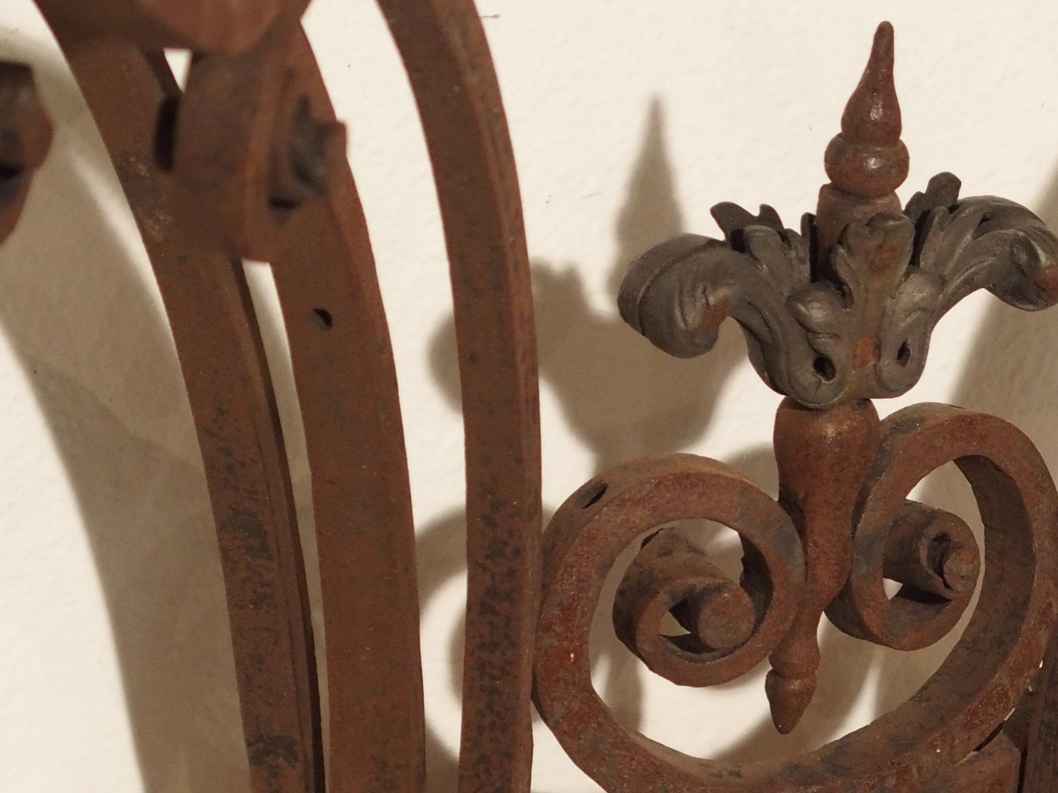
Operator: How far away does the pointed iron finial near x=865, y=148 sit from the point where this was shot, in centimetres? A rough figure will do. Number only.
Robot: 95
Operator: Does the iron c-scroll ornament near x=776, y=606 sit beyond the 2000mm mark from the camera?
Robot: no
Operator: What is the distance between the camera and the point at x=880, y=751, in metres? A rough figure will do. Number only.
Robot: 1.01
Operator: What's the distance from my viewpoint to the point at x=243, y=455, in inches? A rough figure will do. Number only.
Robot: 37
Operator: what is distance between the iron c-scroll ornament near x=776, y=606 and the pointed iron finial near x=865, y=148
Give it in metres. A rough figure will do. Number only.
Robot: 0.12
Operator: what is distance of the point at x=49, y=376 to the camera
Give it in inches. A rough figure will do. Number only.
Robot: 41
